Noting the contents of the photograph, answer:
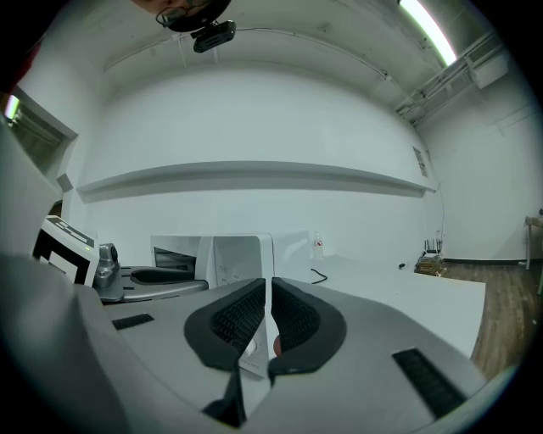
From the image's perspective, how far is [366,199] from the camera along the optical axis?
3.678 ft

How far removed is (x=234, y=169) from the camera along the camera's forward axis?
92.5cm

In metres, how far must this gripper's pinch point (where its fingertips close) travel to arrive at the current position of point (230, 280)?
0.071

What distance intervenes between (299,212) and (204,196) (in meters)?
0.735

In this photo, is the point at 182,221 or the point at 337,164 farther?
the point at 337,164

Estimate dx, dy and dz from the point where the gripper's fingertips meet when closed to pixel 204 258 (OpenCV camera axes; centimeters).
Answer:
(-8.0, 0.5, 4.9)

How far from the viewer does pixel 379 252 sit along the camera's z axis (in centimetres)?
108.8

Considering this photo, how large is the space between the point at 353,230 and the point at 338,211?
0.243 meters

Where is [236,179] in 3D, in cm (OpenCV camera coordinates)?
(-26.0, -28.0, 94.4)

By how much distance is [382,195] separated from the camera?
1.175 metres

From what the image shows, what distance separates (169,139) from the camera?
0.749 metres

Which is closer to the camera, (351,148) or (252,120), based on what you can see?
(252,120)

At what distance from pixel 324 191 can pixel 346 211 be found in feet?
0.915

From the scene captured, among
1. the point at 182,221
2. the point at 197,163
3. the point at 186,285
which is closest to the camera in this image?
the point at 186,285

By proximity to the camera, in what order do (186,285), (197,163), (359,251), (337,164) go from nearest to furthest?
(186,285), (197,163), (337,164), (359,251)

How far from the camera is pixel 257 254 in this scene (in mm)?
135

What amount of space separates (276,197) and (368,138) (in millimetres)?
1247

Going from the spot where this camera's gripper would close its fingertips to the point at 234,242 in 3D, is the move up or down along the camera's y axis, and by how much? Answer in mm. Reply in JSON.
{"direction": "up", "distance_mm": 21}

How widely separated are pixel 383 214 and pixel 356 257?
2.012 ft

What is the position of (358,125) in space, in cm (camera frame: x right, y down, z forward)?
(96.8, -98.9, 107.4)

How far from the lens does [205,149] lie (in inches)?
30.87

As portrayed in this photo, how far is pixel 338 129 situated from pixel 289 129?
0.515 meters

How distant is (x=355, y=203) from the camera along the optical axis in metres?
1.090

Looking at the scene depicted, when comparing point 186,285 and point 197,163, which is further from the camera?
point 197,163

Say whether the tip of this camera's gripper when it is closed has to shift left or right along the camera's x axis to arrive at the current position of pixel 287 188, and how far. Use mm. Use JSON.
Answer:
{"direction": "right", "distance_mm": 141}

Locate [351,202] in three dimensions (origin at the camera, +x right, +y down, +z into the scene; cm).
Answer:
(76.3, -12.8, 108.4)

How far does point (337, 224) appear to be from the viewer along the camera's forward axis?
3.382 ft
